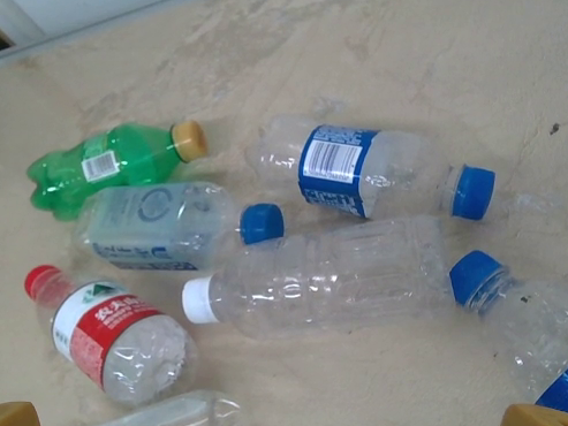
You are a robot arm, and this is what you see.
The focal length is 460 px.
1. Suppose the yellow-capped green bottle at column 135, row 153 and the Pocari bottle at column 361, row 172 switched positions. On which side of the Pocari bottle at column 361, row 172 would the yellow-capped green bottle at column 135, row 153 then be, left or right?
right
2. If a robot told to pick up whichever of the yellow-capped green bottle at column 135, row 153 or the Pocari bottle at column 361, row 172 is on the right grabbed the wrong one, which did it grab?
the yellow-capped green bottle
